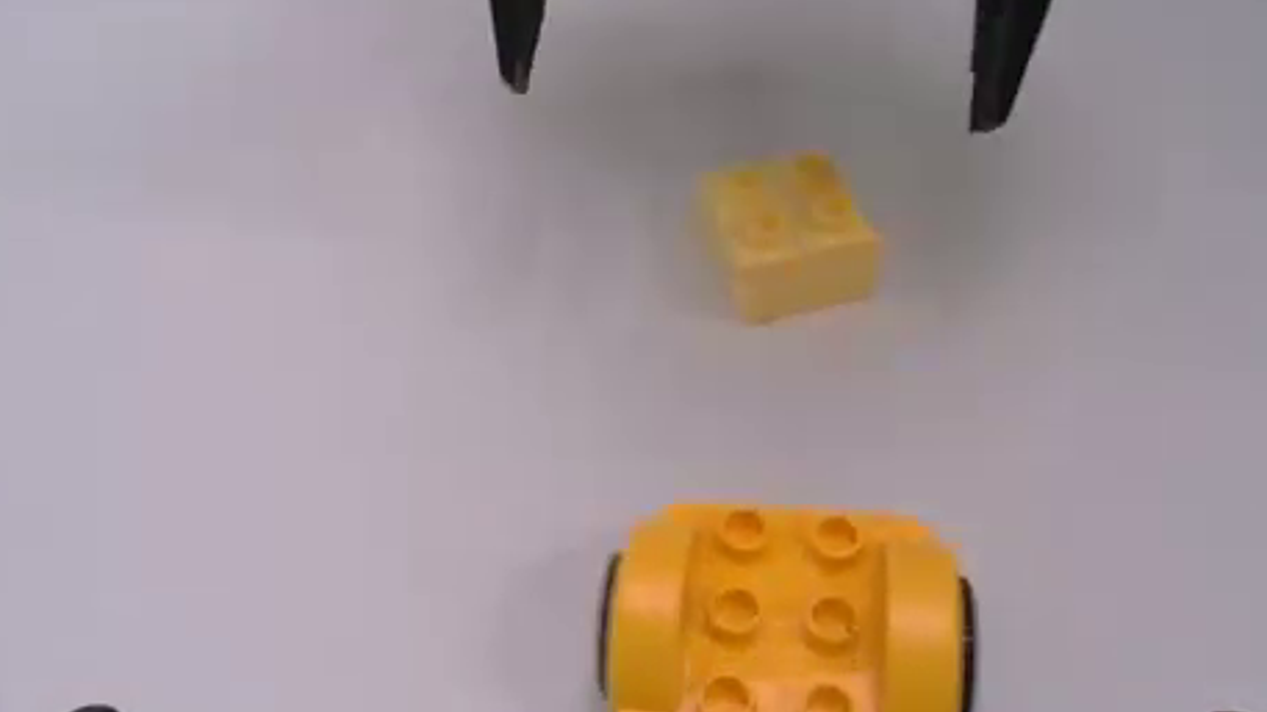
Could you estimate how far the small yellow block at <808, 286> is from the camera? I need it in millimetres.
About 251 millimetres

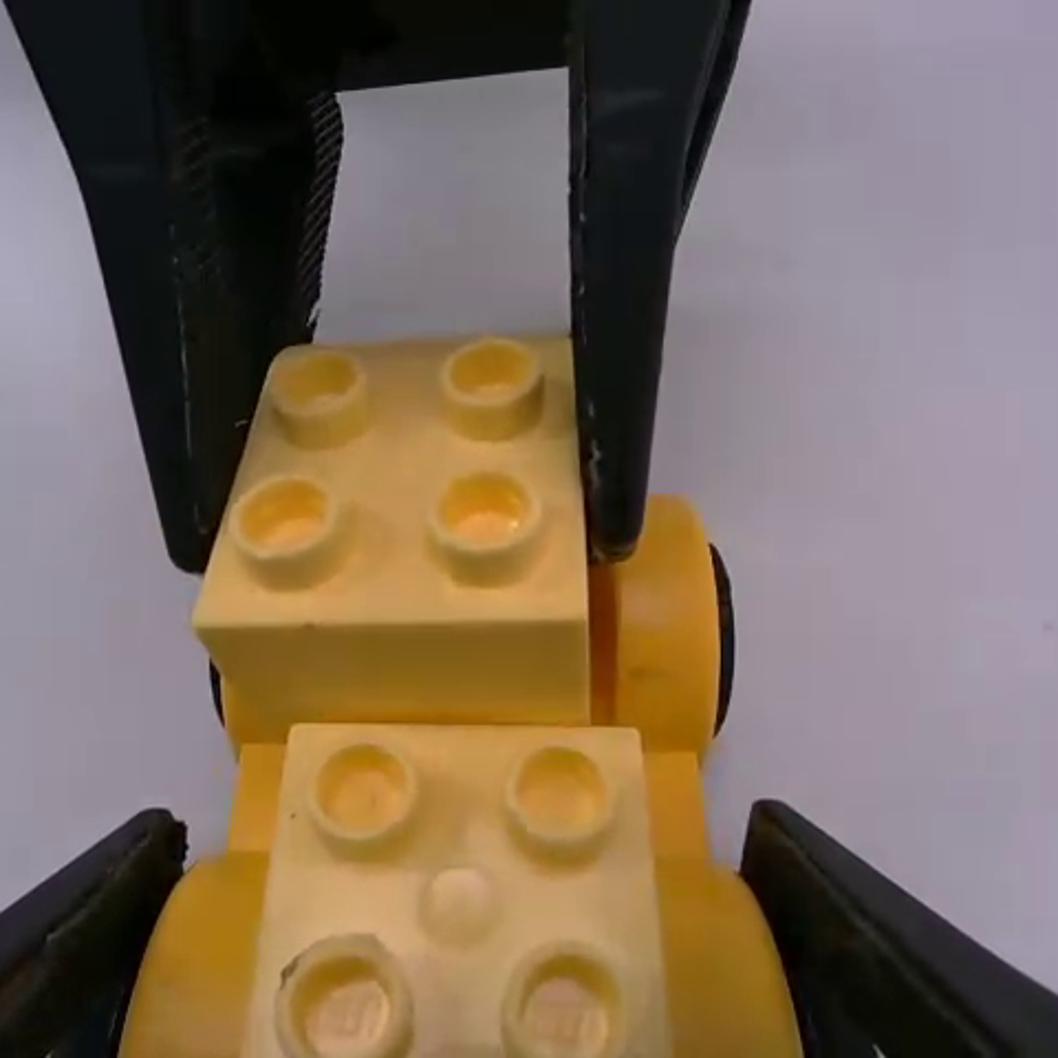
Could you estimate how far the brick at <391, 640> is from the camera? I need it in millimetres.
About 72 millimetres

